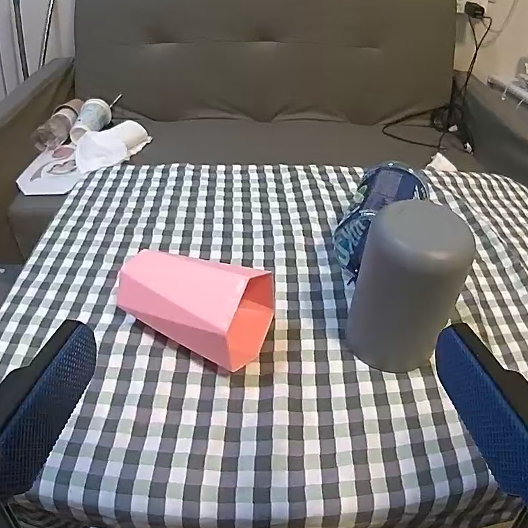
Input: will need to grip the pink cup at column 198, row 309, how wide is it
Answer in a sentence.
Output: Width-wise, the pink cup at column 198, row 309 comes in at 5.7 centimeters.
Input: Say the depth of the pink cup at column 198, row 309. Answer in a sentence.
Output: The camera's distance to the pink cup at column 198, row 309 comes out to 23.6 centimeters.
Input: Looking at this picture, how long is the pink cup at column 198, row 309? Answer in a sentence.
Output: The longest side of the pink cup at column 198, row 309 is approximately 11.0 centimeters.
